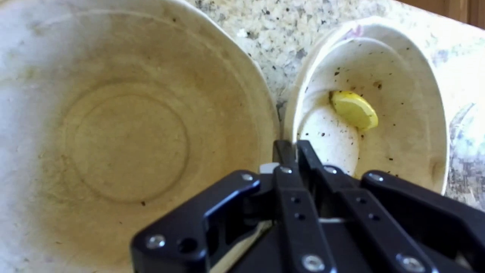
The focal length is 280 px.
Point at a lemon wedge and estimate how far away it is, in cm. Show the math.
Location: (356, 110)
Endpoints: (344, 120), (363, 97)
Size in pixels = sqrt((363 - 344)^2 + (120 - 97)^2) = 30 px
Physical size: about 2.9 cm
Distance = focal length * physical size / size in pixels = 280 * 2.9 / 30 = 27.1 cm
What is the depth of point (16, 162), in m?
0.185
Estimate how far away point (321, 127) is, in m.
0.262
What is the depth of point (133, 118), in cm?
22.1
